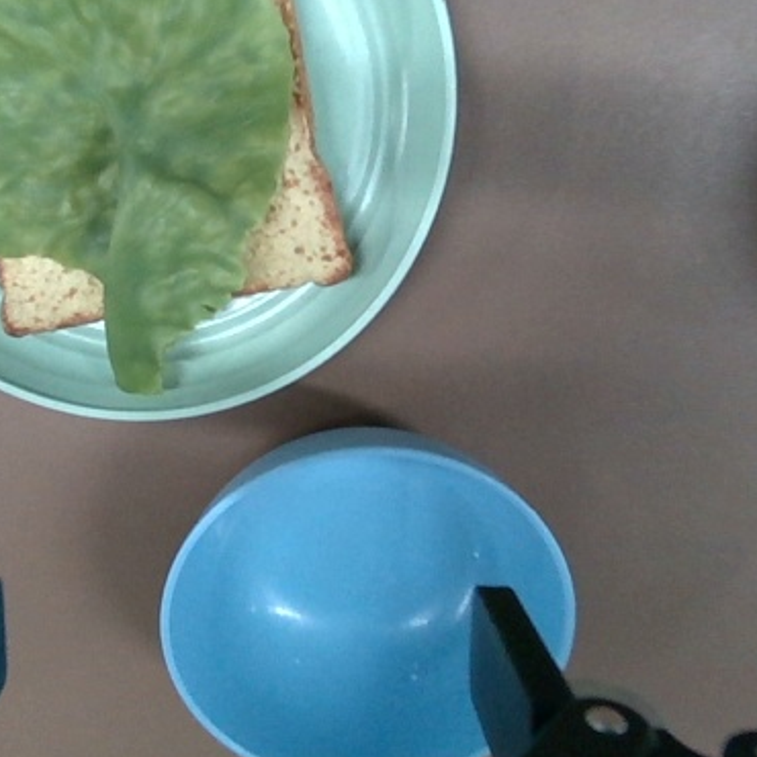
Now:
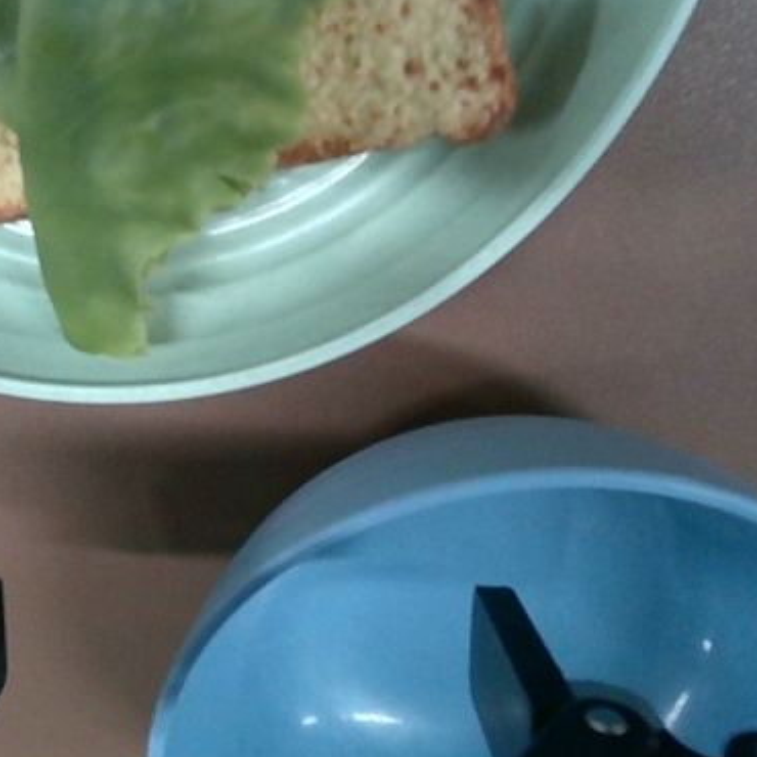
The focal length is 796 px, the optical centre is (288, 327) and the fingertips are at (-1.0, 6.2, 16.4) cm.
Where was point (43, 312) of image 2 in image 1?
[106, 370]
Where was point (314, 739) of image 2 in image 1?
[257, 621]
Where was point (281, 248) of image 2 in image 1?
[236, 335]
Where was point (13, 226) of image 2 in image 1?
[92, 325]
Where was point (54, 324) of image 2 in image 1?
[111, 377]
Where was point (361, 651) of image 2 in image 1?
[281, 567]
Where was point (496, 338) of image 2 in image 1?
[350, 385]
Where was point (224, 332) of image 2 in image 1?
[204, 381]
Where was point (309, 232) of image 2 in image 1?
[252, 327]
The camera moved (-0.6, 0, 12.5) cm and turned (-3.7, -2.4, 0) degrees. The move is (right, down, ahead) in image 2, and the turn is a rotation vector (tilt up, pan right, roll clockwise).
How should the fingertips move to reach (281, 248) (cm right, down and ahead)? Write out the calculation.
Match in image 1: (236, 335)
Lens distortion: small
Corrected for the turn = (236, 335) rotated by (3.7, 2.4, 0) degrees = (269, 284)
Parallax in y = 284 - 248 = 36 px
Pixels from centre = 284 - 327 = -43 px
Depth = (focal length * move down - pixels from centre * move ahead) / parallax = (796 * 0 - (-43) * 12.5) / 36 = (0 - (-537.5)) / 36 = 537.5 / 36 = 14.9 cm
Right of the camera = (x - centre x) * depth / focal length = (281 - 288) * 14.9 / 796 = -0.1 cm
Down from the camera = (y - centre y) * depth / focal length = (248 - 327) * 14.9 / 796 = -1.5 cm
Offset = (right, down, depth) - fingertips = (-0.1, -1.5, 14.9) - (-1.0, 6.2, 16.4) = (0.9, -7.7, -1.5) cm
If I closed now, would that point be between the fingertips? no
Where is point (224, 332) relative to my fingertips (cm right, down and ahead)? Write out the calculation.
Match in image 1: (204, 381)
Lens distortion: small, but there's too little parallax to triangulate reliably
Estimated depth: about 15.0 cm
Right of the camera = (x - centre x) * depth / focal length = (224 - 288) * 15.0 / 796 = -1.2 cm
Down from the camera = (y - centre y) * depth / focal length = (332 - 327) * 15.0 / 796 = 0.1 cm
Offset = (right, down, depth) - fingertips = (-1.2, 0.1, 15.0) - (-1.0, 6.2, 16.4) = (-0.2, -6.1, -1.4) cm
If I closed now, would that point be between the fingertips? no
